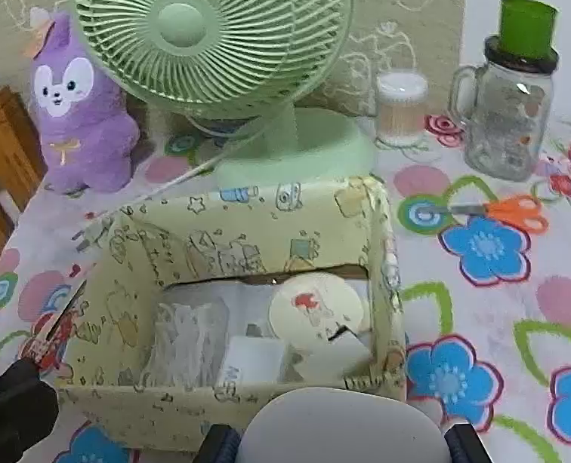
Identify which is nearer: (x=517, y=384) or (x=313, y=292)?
(x=517, y=384)

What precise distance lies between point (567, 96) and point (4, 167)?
771mm

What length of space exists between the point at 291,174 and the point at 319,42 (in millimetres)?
169

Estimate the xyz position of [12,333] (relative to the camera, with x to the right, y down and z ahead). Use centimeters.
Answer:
(-27.7, 8.8, 40.2)

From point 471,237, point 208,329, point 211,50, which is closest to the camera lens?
point 211,50

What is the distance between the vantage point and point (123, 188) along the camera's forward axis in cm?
53.7

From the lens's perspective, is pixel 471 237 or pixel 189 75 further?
pixel 471 237

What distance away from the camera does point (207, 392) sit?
0.714ft

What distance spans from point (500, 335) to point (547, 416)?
0.074 meters

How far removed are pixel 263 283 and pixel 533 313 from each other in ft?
0.720

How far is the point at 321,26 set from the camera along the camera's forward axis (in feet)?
0.979

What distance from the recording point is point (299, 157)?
47.5 cm

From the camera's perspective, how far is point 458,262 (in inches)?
14.86

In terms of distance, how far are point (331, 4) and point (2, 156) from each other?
0.509m

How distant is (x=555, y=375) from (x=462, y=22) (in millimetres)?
399

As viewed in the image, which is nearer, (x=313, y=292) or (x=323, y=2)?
(x=323, y=2)

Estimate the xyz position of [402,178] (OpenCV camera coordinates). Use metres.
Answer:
(0.119, -0.057, 0.468)

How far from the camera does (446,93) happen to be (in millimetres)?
542

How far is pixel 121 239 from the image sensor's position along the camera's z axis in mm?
326

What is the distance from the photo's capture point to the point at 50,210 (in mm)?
536

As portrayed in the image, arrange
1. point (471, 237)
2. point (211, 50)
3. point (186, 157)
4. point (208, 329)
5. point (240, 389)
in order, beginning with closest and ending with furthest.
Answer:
1. point (240, 389)
2. point (211, 50)
3. point (208, 329)
4. point (471, 237)
5. point (186, 157)

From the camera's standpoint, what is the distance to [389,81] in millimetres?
479

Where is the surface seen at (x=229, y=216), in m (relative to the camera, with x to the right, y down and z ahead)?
(-0.040, -0.012, 0.334)
